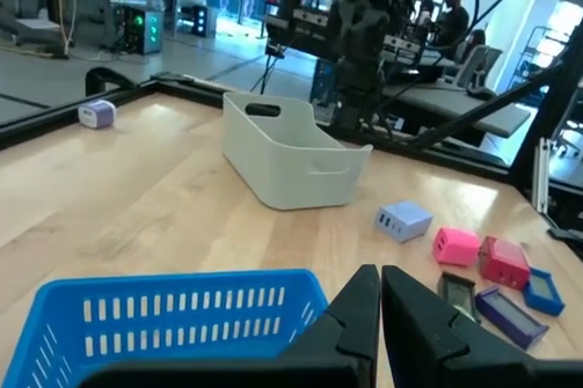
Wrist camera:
How should I move, left or right, to get my gripper in line with the red block near x=504, y=264?
Right
Which way is the pink block near x=454, y=242 from the fingertips, left or right, and how far?
Right: 0.112 meters
How far is it, along the gripper's heading, from the fingertips to the red block near x=504, y=264?
About 0.272 meters
